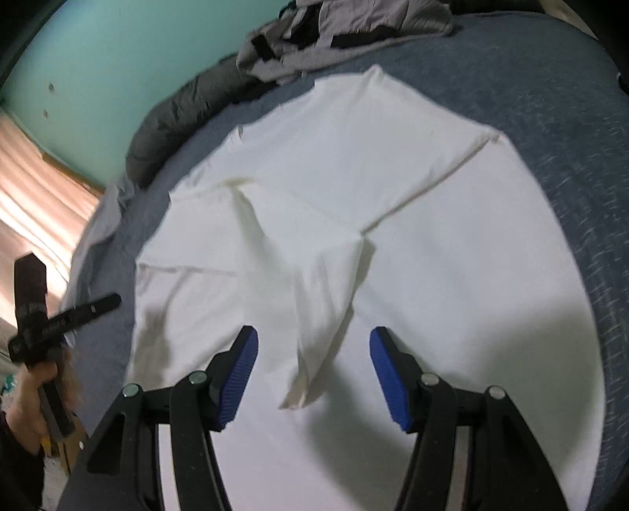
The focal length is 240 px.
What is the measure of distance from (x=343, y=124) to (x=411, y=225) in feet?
0.508

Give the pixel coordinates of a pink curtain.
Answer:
(31, 188)

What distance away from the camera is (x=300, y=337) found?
0.465 ft

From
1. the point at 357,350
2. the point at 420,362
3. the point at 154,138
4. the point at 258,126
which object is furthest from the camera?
the point at 154,138

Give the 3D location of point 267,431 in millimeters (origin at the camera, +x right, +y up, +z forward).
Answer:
(-30, -106, 129)

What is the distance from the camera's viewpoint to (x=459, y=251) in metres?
0.118

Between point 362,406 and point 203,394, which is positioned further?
point 362,406

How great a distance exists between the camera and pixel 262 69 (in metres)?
0.502

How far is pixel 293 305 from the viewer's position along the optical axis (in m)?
0.159

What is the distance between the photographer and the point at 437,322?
0.360 feet

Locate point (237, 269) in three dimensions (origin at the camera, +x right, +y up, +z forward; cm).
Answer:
(-6.6, 0.0, 20.1)

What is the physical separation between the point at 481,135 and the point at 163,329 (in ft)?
1.239

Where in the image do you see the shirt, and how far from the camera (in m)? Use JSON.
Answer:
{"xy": [432, 244], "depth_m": 0.129}

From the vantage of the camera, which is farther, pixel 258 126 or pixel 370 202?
pixel 258 126

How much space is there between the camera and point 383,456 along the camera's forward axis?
0.090m

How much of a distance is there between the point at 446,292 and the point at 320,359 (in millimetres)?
80

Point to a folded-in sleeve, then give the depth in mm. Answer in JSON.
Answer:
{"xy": [326, 314], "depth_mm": 142}

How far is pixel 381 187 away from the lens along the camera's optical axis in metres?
0.164

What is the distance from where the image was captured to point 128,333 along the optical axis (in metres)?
0.318

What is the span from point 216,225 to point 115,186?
135.0cm
